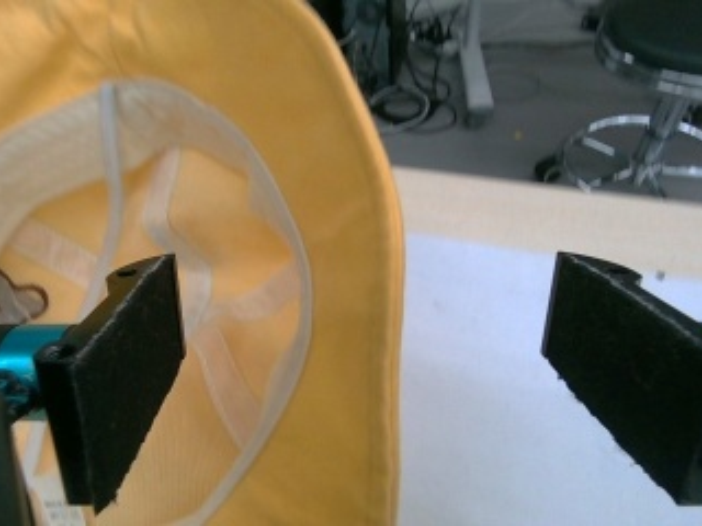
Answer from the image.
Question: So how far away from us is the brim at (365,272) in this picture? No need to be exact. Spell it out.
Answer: Four inches.

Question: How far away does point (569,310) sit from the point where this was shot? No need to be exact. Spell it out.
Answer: Four inches.

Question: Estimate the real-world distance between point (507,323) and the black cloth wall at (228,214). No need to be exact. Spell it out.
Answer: Not in this picture.

